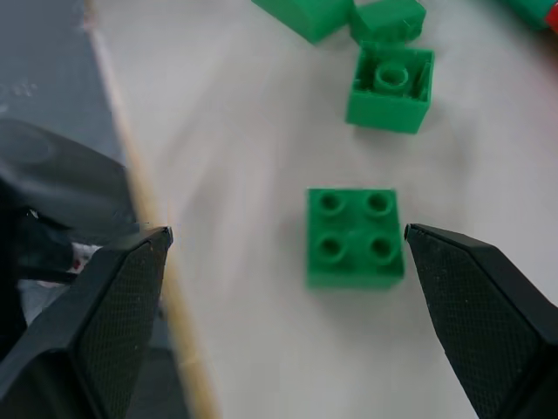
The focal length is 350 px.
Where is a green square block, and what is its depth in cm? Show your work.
Location: (353, 246)
Edge pixels: (355, 189), (355, 287)
Size in pixels = 287 - 189 = 98 px
True size ~ 3.3 cm
Depth = focal length * true size / size in pixels = 350 * 3.3 / 98 = 11.8 cm
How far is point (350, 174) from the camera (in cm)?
14.0
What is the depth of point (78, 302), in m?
0.061
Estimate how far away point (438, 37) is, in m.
0.165
